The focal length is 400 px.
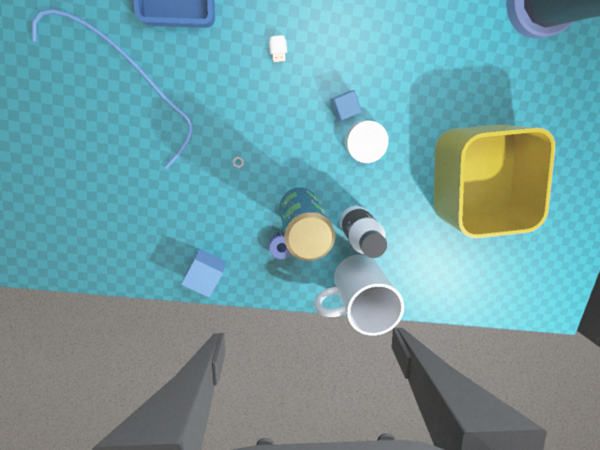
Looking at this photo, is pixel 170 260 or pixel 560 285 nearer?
pixel 170 260

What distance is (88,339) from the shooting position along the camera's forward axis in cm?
127.5

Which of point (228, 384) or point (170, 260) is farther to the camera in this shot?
point (228, 384)

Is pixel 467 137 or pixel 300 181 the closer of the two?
pixel 467 137

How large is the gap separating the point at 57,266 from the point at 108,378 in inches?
37.69

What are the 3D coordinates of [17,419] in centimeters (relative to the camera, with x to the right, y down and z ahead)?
(-94.5, 65.1, 133.8)

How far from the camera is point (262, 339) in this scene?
4.367 ft

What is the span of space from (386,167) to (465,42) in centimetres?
17.9

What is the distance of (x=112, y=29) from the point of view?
0.459 metres

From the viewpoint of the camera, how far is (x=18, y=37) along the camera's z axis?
0.453 metres

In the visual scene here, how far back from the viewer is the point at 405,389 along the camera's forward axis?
1.444 m

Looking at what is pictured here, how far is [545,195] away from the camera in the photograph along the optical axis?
490 mm

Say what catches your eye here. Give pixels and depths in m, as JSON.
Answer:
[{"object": "block", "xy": [346, 105], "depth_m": 0.481}, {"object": "can", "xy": [306, 225], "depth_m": 0.409}, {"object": "cube", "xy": [203, 273], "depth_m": 0.515}, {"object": "nut", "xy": [235, 164], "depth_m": 0.510}, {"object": "bottle", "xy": [364, 232], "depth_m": 0.470}, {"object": "gear", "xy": [276, 249], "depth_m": 0.538}]

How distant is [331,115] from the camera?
50.9 cm

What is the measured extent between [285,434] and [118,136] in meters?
1.309

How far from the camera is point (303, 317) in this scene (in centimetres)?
131.9

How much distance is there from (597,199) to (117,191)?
0.667m

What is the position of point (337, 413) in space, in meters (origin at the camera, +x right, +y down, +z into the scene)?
(0.134, 0.684, 1.449)
